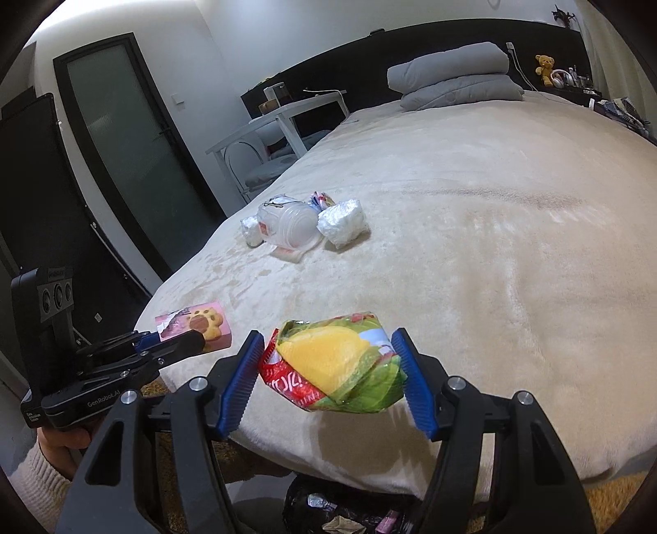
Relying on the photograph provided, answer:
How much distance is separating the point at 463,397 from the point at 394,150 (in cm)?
58.0

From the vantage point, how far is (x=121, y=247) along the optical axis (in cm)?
109.9

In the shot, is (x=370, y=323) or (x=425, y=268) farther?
(x=425, y=268)

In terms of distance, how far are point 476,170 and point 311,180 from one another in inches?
14.18

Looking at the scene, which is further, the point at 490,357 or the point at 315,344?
the point at 490,357

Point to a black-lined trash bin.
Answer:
(349, 512)

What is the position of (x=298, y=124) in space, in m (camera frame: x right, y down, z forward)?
(-0.233, -1.299, 1.928)

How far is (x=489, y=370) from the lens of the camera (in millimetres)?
141

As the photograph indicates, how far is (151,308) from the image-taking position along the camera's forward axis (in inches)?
15.78

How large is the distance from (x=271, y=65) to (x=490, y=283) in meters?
2.37

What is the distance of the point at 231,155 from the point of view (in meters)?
1.52

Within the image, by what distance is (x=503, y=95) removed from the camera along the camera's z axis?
0.73m

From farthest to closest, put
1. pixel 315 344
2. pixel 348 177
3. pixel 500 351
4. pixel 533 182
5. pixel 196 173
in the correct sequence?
pixel 196 173
pixel 348 177
pixel 533 182
pixel 500 351
pixel 315 344

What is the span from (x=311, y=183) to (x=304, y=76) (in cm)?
173.9

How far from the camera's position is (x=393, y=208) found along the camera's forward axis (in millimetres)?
329

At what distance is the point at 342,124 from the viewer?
1.34 m

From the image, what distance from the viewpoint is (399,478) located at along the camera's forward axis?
0.412ft

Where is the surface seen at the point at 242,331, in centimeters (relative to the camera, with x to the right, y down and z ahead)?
(-9.2, 6.6, 26.6)
